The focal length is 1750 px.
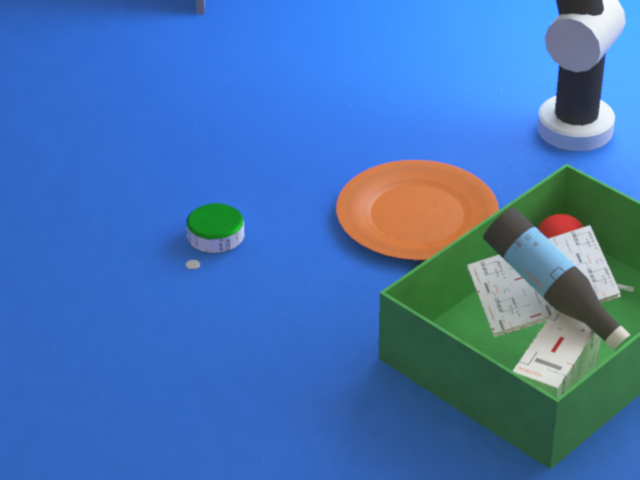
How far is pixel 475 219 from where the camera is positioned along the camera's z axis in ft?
8.613

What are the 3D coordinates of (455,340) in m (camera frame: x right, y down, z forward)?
(0.175, 0.129, 2.256)

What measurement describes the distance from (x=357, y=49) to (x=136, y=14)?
408 millimetres

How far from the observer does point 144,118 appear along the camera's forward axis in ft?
9.366

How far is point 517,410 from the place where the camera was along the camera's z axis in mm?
2230

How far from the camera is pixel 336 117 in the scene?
2853mm

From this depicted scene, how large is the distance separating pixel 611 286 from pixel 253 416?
509 millimetres

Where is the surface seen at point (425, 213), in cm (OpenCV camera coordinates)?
(16.0, -4.0, 264.7)

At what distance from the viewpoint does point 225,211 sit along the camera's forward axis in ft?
8.544

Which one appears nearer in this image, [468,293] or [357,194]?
[468,293]

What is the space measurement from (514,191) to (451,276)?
12.11 inches

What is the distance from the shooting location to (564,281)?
2290 millimetres

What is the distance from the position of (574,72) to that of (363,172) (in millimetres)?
362

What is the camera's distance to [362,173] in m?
2.709

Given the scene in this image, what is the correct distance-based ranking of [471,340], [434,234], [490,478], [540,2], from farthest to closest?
[540,2]
[434,234]
[471,340]
[490,478]

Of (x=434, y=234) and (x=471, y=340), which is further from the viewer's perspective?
(x=434, y=234)

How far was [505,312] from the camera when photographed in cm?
235.3
